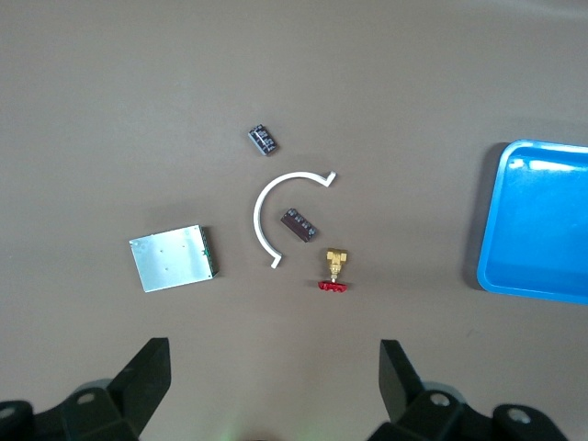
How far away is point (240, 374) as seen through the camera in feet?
2.272

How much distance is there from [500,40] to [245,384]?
0.766 metres

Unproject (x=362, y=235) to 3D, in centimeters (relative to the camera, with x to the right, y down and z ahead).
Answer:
(11.8, 2.0, 64.2)

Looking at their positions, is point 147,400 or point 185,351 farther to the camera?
point 185,351

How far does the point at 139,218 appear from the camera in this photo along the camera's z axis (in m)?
0.654

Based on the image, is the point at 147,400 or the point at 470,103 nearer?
the point at 147,400

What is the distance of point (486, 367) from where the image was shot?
2.199 feet

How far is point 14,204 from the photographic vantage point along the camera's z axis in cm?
65.8

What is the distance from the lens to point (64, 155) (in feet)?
2.104

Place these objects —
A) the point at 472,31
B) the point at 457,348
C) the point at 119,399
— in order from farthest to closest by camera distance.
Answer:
the point at 457,348 > the point at 472,31 > the point at 119,399

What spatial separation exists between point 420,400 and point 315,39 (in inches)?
24.01

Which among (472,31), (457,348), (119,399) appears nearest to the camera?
(119,399)

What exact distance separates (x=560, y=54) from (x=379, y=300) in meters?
0.514

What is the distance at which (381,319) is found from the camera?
0.664m

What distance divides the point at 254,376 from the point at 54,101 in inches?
24.61

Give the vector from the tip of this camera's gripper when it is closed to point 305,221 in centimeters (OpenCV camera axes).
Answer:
(2.5, -6.7, 46.3)

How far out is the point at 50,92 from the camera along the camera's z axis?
2.052ft

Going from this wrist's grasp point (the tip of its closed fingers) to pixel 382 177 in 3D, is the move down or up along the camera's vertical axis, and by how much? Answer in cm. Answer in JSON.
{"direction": "up", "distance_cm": 14.4}

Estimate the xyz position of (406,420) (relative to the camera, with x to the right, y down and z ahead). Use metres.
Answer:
(0.029, 0.052, 0.094)

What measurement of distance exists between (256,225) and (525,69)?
20.63 inches

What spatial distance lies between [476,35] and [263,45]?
13.99 inches

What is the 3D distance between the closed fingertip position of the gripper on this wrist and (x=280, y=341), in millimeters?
540

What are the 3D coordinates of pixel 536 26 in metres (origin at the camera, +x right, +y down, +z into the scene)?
(0.392, -0.325, 0.580)

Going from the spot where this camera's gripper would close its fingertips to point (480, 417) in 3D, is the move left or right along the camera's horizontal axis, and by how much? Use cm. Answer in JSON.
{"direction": "right", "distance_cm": 6.5}

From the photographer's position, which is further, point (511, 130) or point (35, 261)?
point (35, 261)

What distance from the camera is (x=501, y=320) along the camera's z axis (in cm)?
65.5

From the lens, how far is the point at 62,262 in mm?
671
